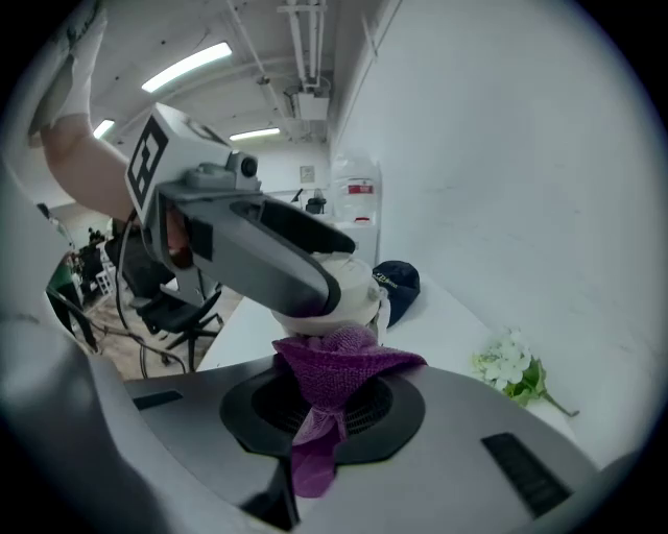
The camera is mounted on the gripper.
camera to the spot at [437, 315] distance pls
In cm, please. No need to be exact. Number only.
34
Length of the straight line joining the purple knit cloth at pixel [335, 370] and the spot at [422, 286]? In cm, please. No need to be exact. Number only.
51
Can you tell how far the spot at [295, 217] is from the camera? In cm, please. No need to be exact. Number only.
16
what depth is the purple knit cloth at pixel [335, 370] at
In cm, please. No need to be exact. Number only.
6
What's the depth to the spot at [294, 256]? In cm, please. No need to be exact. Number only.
7
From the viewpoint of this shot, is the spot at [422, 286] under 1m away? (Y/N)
Y
